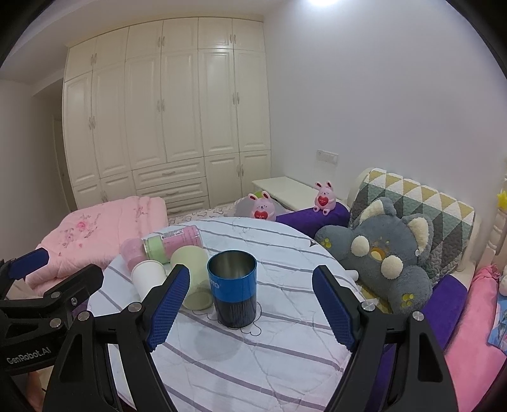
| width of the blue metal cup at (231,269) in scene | 6.0 cm |
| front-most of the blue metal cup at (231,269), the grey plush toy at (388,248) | the blue metal cup |
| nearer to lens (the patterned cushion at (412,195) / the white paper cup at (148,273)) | the white paper cup |
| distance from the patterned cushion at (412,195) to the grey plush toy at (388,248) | 30.5 cm |
